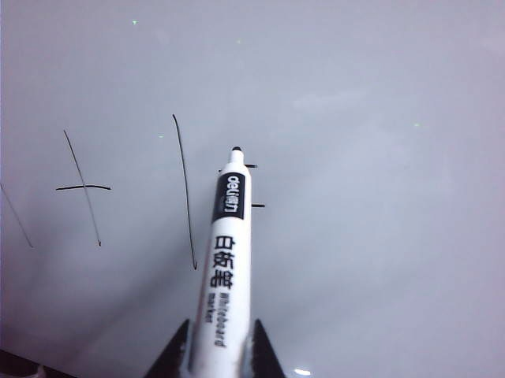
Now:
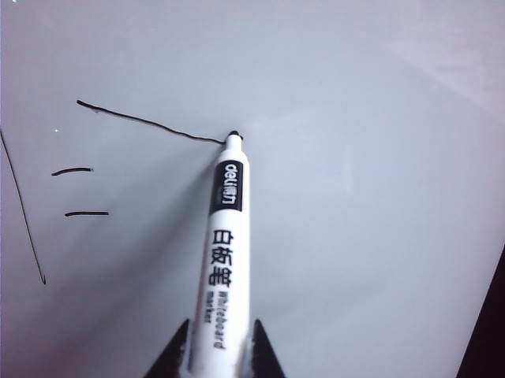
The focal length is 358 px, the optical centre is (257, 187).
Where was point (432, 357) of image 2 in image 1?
out of view
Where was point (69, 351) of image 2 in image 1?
hidden
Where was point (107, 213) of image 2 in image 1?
[264, 206]
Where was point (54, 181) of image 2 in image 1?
hidden
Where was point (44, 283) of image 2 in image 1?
[195, 268]
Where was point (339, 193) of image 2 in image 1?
out of view
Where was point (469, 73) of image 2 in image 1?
out of view
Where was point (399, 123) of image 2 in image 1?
out of view
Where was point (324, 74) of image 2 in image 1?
out of view
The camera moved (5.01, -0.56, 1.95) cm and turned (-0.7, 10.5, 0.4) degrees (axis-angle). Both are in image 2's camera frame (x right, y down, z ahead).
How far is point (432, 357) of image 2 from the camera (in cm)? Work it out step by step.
Same point in image 1: out of view, so can't triangulate
Depth by eye ~ 21.6 cm
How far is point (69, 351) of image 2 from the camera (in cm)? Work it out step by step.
Same point in image 1: hidden, so can't triangulate
Depth by eye ~ 29.0 cm
